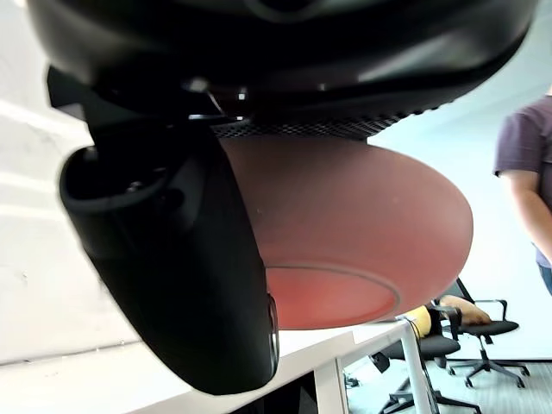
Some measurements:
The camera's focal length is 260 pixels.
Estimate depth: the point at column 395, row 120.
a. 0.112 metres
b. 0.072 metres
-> b. 0.072 metres
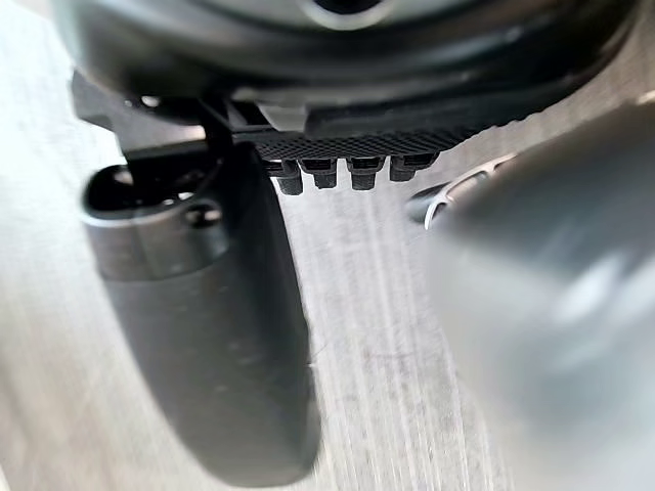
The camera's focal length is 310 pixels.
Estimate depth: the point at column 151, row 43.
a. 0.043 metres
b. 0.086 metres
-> a. 0.043 metres
